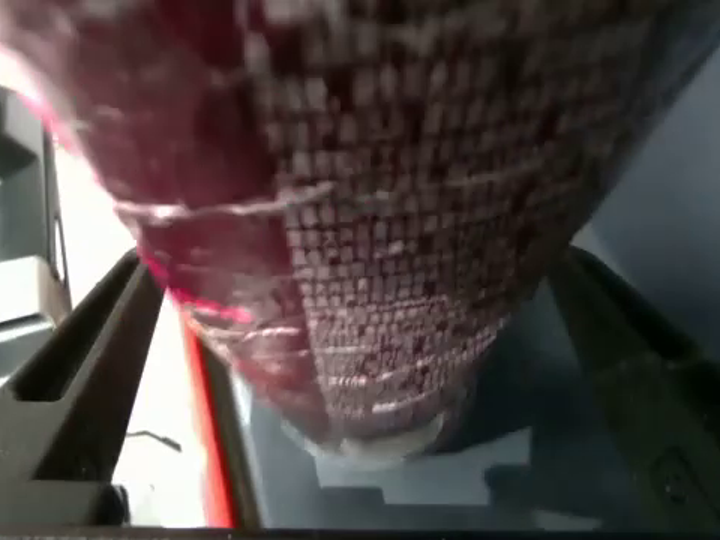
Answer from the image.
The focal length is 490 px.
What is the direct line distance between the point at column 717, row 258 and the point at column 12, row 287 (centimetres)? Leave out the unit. 40.2
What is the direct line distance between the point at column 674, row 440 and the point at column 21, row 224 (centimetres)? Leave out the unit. 41.9
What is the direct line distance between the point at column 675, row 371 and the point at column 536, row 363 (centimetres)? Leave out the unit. 9.1
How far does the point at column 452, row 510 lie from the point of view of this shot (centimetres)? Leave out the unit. 15.4
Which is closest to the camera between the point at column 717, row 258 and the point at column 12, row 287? point at column 717, row 258
